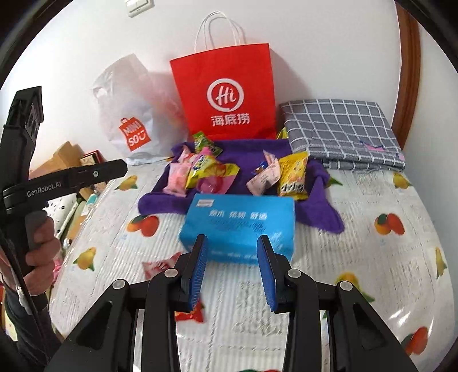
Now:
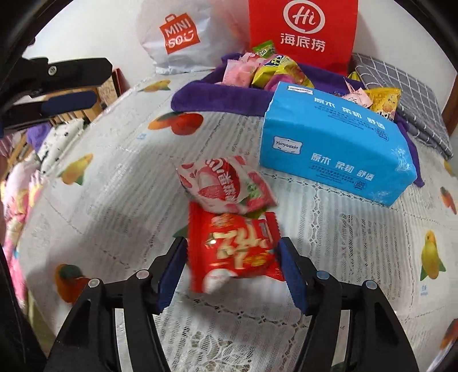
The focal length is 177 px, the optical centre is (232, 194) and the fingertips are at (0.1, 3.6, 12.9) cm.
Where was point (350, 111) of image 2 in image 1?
[237, 213]
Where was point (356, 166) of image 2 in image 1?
[241, 253]
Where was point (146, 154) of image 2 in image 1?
[129, 251]
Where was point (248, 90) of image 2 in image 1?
[181, 198]
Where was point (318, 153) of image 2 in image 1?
[214, 250]
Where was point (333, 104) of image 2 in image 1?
[224, 211]
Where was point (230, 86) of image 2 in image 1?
[171, 194]
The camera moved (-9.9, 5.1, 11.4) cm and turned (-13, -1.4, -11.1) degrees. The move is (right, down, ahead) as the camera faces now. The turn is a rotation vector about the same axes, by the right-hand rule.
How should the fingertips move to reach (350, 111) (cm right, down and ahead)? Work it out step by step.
Match in image 1: (237, 213)
Lens distortion: too large to triangulate
Depth ~ 12.5 cm
Right of the camera ~ 11.1 cm
Down from the camera ~ -7.8 cm
From the fingertips = (right, down, depth) - fingertips = (11.1, -7.8, 12.5) - (0.1, 3.6, 12.9) = (11.0, -11.4, -0.4) cm
Between the fingers? no
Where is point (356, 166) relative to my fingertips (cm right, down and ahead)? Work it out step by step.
Match in image 1: (241, 253)
Lens distortion: too large to triangulate
Depth ~ 12.2 cm
Right of the camera ~ 10.5 cm
Down from the camera ~ -2.4 cm
From the fingertips = (right, down, depth) - fingertips = (10.5, -2.4, 12.2) - (0.1, 3.6, 12.9) = (10.4, -6.0, -0.7) cm
Between the fingers? no
